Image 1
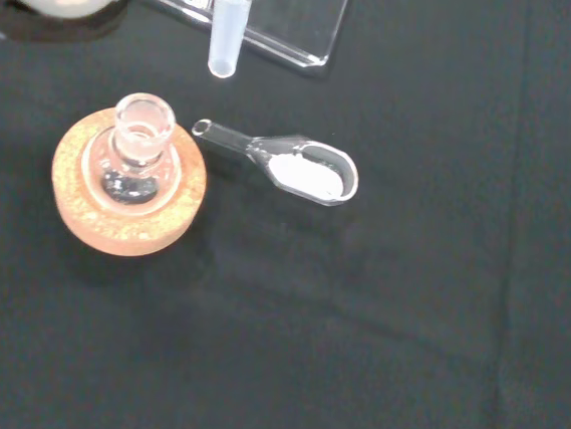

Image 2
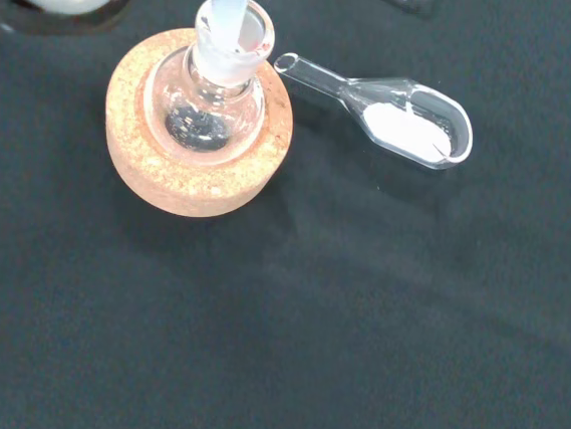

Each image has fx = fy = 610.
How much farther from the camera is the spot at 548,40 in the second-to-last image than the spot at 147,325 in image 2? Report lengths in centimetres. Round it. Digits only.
25
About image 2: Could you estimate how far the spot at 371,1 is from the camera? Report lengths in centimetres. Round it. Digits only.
34
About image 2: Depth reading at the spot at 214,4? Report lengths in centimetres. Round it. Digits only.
19
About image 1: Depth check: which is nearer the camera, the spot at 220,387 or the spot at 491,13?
spot at 220,387
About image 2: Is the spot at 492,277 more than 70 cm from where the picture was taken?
No.
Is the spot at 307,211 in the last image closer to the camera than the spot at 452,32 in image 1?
Yes.
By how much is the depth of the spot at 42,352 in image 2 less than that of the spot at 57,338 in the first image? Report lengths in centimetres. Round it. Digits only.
8
